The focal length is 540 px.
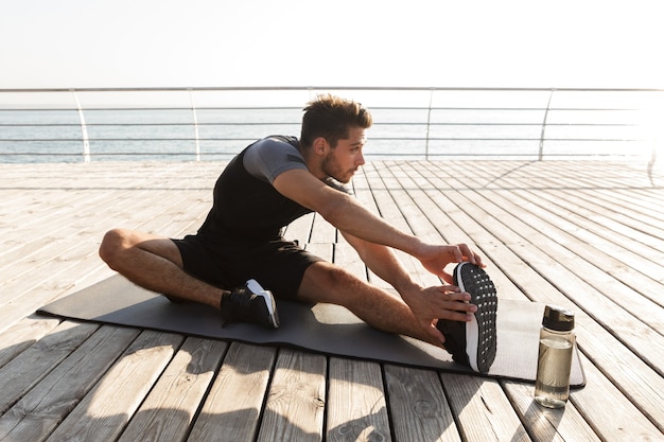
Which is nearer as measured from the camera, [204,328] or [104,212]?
[204,328]

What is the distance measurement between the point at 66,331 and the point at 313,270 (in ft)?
2.84

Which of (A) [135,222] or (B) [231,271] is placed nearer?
(B) [231,271]

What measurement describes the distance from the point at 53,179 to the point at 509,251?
478 centimetres

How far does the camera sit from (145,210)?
13.4ft

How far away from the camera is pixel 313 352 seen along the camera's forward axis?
168cm

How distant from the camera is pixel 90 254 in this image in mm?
2838

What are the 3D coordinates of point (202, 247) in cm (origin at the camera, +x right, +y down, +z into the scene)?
(-50, 10, 210)

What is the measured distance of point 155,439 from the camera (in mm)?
1210

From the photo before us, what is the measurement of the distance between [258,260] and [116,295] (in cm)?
61

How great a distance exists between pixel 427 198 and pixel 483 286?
124 inches

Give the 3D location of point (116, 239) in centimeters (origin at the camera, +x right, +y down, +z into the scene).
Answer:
(-79, 7, 199)

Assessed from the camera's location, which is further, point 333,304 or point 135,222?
point 135,222

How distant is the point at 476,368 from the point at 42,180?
211 inches

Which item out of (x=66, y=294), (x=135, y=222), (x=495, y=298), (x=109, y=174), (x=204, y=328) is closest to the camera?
(x=495, y=298)

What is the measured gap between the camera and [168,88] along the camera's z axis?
7.09 m

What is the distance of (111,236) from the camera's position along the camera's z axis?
199cm

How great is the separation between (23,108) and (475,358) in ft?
22.7

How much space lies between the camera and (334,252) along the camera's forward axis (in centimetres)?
294

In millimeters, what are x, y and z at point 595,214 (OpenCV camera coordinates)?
(1904, -46, 3912)

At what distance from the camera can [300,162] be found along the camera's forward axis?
1733 mm

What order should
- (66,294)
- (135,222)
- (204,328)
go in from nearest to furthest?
1. (204,328)
2. (66,294)
3. (135,222)

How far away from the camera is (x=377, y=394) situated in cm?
143
